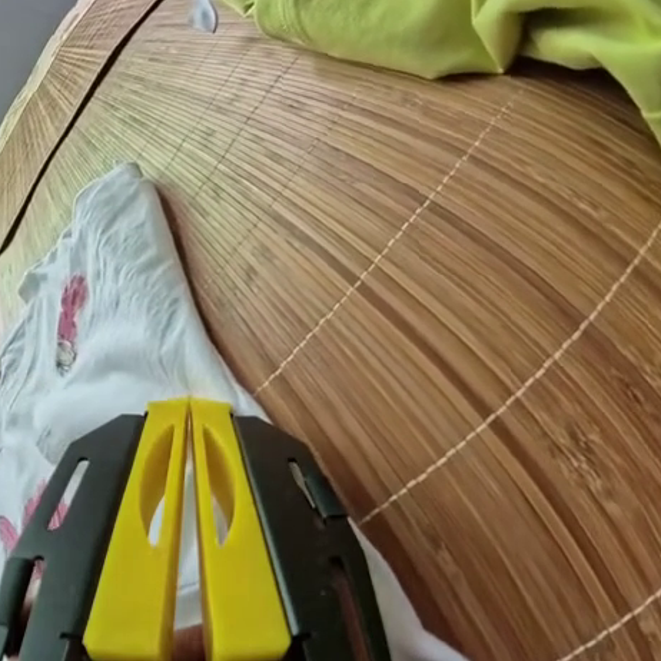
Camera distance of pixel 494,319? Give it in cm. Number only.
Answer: 12.9
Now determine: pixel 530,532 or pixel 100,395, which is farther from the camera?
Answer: pixel 100,395
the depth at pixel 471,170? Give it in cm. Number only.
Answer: 14.7
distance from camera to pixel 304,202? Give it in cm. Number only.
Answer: 18.4
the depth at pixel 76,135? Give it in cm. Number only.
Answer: 40.3
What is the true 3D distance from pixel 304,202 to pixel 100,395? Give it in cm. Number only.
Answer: 15.2
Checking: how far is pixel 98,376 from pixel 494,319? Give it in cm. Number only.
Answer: 20.7
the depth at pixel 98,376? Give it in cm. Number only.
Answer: 20.8
